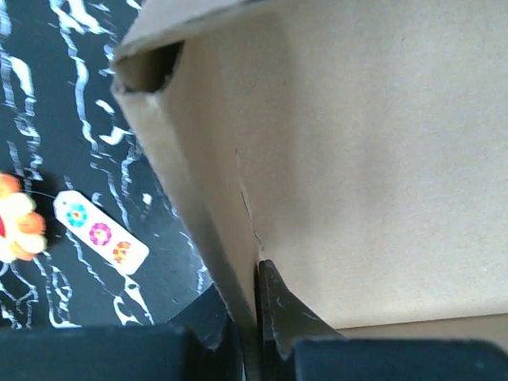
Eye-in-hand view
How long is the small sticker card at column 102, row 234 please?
It's 7.7 cm long.
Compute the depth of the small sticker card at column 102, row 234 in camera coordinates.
Depth: 26.3 cm.
